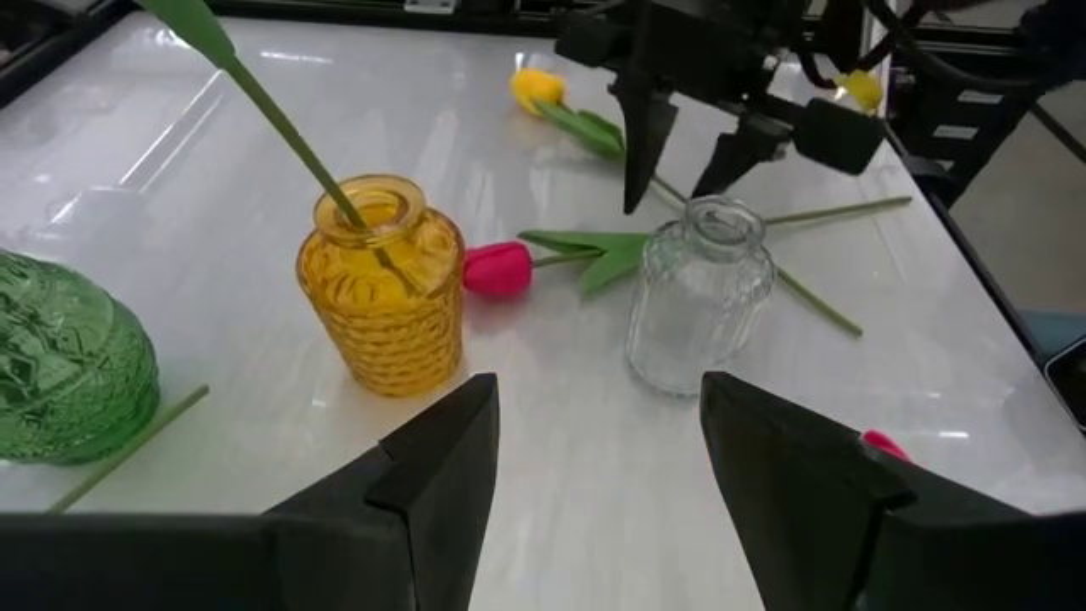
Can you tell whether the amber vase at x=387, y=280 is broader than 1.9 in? yep
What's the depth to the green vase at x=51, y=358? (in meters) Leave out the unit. 0.214
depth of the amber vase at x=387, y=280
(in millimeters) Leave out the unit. 227
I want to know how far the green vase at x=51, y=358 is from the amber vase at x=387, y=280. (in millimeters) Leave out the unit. 133
